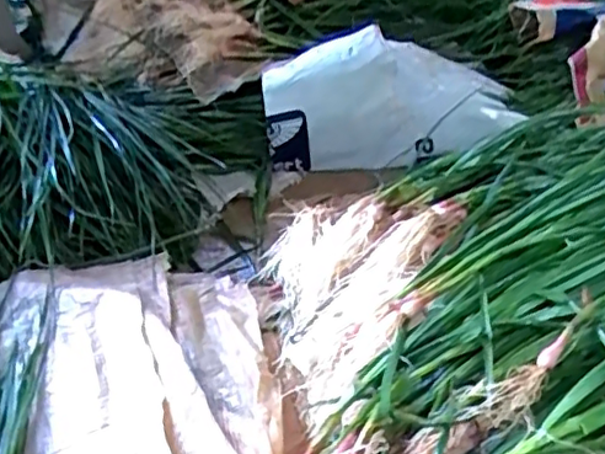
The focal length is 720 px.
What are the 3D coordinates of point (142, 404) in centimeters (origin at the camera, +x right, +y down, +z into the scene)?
(-16.4, 18.1, 73.2)

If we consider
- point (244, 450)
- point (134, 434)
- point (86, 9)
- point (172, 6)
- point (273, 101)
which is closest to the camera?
point (244, 450)

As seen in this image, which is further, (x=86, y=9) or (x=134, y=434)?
(x=86, y=9)

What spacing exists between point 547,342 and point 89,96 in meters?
0.91

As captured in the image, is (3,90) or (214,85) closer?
(3,90)

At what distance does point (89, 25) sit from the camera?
1.48 metres

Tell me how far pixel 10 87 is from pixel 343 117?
540 millimetres

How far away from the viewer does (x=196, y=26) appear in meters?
1.38

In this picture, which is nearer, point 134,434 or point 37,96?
point 134,434

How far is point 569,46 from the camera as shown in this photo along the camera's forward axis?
4.721ft

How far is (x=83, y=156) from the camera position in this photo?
111.3cm

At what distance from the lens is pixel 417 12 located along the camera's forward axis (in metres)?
1.52

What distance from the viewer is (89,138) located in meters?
1.11

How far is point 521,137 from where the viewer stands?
93.5 cm

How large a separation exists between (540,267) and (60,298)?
0.57 metres

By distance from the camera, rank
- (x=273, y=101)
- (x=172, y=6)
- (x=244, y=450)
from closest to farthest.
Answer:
(x=244, y=450)
(x=273, y=101)
(x=172, y=6)

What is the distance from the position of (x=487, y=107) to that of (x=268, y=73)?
396mm

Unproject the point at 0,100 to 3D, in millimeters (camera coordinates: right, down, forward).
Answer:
(-438, -184, 1055)

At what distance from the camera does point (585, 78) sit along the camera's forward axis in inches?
52.06

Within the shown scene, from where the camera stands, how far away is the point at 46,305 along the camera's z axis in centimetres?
89.3

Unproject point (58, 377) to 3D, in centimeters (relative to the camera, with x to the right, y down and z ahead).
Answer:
(-28.1, 17.3, 82.9)

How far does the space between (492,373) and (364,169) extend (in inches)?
31.32

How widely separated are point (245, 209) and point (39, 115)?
34.4 cm
